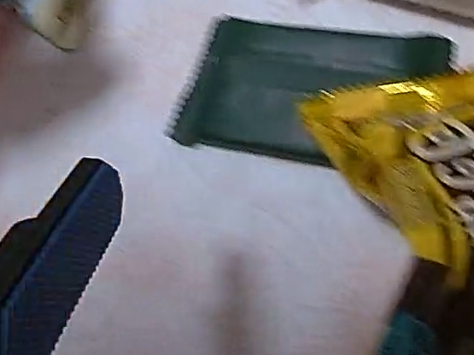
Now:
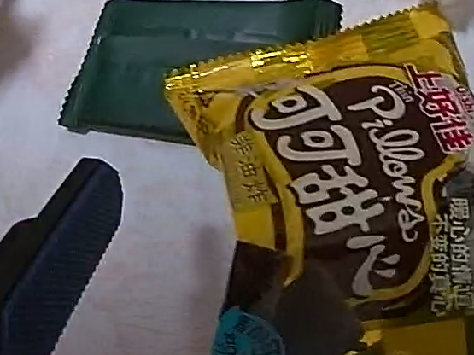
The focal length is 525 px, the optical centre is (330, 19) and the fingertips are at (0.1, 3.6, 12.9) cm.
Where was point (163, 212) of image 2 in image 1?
[283, 226]
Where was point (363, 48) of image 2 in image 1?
out of view
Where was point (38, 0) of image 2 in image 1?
[138, 10]
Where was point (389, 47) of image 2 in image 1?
out of view
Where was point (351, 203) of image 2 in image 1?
out of view
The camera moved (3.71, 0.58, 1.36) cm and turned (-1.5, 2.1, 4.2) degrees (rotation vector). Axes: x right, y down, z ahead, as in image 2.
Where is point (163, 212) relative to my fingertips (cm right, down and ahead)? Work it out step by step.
In image 1: (283, 226)
Lens distortion: too large to triangulate
Estimated depth ≈ 15.9 cm
Right of the camera ≈ -5.5 cm
Down from the camera ≈ 6.4 cm
From the fingertips = (right, down, depth) - fingertips = (-5.5, 6.4, 15.9) - (0.1, 3.6, 12.9) = (-5.6, 2.8, 3.0) cm
Is that point where the fingertips would close? no
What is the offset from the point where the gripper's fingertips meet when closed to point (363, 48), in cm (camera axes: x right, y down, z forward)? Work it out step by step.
In image 1: out of view, so can't triangulate
Estimated depth ≈ 14.5 cm
Right of the camera = (x - centre x) · depth / focal length = (363 - 330) · 14.5 / 525 = 0.9 cm
Down from the camera = (y - centre y) · depth / focal length = (48 - 19) · 14.5 / 525 = 0.8 cm
From the fingertips = (right, down, depth) - fingertips = (0.9, 0.8, 14.5) - (0.1, 3.6, 12.9) = (0.8, -2.8, 1.6) cm
Is that point where the fingertips would close? no
